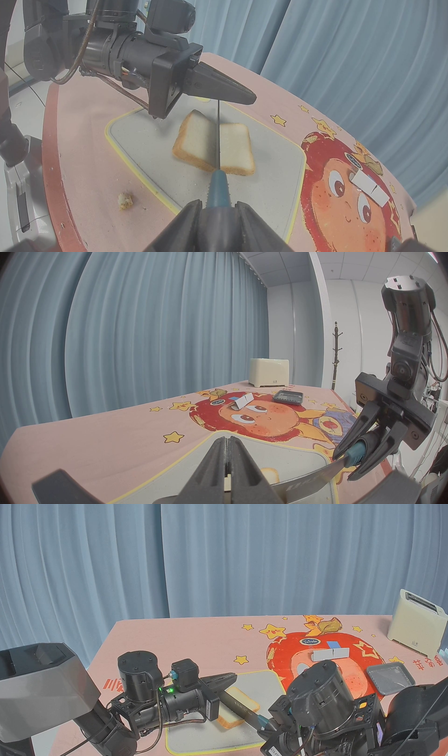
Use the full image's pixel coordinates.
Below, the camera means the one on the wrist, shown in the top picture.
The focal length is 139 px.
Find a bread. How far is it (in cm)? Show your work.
Location: (234, 148)
Edges: (220, 149), (251, 149)
Size in pixels = 251 - 220 = 31 px
Physical size: about 3.8 cm
Distance = focal length * physical size / size in pixels = 139 * 3.8 / 31 = 17.0 cm
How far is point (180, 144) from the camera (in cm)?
14.8
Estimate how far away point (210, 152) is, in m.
0.158
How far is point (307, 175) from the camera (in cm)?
18.6
